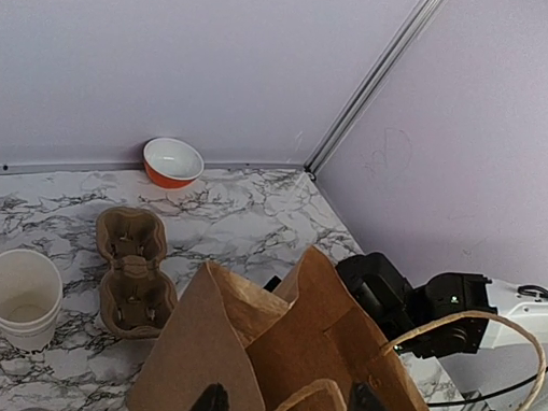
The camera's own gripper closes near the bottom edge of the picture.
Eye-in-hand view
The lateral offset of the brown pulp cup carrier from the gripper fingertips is 0.205 m left.
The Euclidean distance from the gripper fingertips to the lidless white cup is 0.383 m.
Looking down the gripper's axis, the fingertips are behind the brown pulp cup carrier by 0.317 m.
